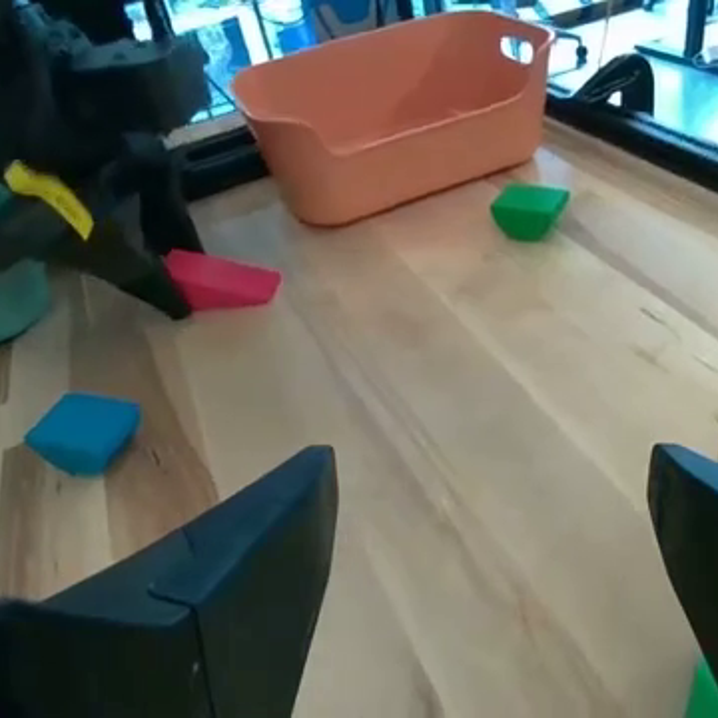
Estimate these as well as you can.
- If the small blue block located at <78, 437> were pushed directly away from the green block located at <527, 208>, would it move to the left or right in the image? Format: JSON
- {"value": "left"}
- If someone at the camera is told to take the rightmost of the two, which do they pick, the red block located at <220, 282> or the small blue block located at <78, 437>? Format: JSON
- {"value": "the red block"}
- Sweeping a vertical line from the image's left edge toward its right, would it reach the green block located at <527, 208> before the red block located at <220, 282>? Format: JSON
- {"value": "no"}
